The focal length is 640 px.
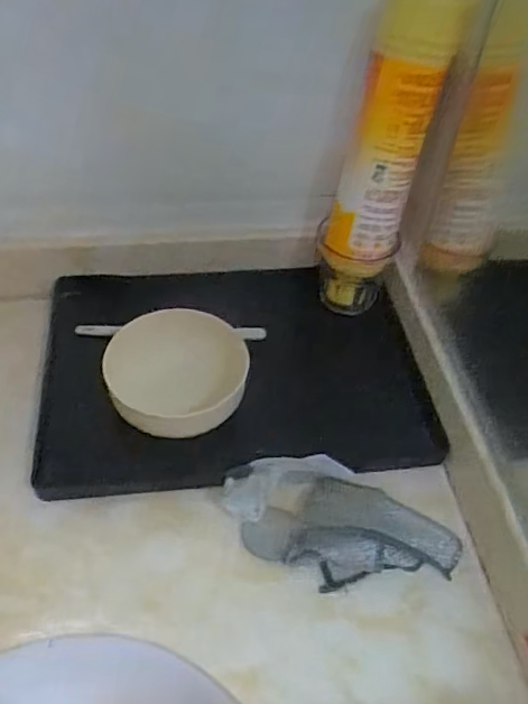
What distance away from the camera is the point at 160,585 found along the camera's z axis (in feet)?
1.380

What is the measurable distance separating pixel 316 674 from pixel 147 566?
0.410 ft

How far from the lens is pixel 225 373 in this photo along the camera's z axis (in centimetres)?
49.4

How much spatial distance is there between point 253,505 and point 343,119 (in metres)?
0.307

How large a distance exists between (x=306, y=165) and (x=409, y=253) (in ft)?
0.383

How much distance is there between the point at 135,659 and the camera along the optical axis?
411mm

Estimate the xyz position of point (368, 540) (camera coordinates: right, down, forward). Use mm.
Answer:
(66, 119, 412)

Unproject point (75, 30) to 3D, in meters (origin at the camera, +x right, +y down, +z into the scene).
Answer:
(-0.117, -0.200, 0.392)

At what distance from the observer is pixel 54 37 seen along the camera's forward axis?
403mm

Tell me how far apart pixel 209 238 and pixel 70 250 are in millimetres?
123

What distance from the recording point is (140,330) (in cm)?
49.9

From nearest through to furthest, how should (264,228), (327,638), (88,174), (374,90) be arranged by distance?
1. (327,638)
2. (374,90)
3. (88,174)
4. (264,228)

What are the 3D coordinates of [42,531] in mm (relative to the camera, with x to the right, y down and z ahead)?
(-151, 123, 441)

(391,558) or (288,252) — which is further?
(288,252)

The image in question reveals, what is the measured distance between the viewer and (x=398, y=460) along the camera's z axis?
0.486 meters

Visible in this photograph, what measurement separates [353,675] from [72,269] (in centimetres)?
39.0

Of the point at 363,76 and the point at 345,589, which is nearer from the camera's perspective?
the point at 345,589

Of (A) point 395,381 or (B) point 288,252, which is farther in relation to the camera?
(B) point 288,252

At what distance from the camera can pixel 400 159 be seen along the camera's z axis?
476 mm

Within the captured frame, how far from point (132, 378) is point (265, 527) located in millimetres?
149

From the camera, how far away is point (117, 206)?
1.774 ft

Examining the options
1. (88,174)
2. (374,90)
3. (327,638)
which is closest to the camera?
(327,638)

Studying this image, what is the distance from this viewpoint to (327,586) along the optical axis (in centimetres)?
42.3
